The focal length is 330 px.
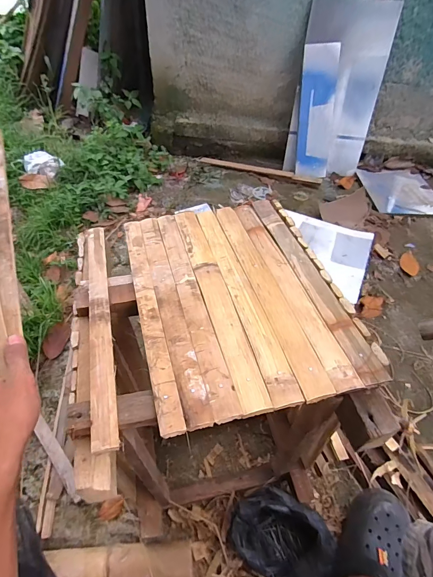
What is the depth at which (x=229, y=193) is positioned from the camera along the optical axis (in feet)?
4.850

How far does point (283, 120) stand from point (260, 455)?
1466 millimetres

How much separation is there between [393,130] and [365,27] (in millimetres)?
461

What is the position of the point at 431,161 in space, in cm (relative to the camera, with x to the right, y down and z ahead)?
(100.5, -59.4, 160.2)

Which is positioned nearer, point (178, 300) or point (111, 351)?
point (111, 351)

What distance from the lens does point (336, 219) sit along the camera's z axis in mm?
1411

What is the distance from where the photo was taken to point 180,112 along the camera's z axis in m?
1.650

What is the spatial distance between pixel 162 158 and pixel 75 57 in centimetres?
78.0

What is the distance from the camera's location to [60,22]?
1714 mm

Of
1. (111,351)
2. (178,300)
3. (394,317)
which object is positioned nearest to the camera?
(111,351)

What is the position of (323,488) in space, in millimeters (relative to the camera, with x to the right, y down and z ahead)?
(251, 470, 770)

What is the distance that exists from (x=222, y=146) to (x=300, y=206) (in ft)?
1.916

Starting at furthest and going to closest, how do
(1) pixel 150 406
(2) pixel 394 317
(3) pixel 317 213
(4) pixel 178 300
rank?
1. (3) pixel 317 213
2. (2) pixel 394 317
3. (4) pixel 178 300
4. (1) pixel 150 406

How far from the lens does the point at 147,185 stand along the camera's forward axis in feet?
5.065

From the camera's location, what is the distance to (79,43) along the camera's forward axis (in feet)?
5.606

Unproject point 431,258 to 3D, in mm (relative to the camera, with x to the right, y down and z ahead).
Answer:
(803, -112, 1270)

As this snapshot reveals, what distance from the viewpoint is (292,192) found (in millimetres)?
1460

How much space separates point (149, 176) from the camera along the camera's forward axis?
1.494 meters

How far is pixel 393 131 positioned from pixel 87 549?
1.919 metres

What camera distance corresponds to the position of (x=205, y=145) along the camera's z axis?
1.720m

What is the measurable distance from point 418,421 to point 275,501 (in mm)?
466

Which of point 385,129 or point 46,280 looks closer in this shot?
point 46,280

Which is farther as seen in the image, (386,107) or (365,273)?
(386,107)
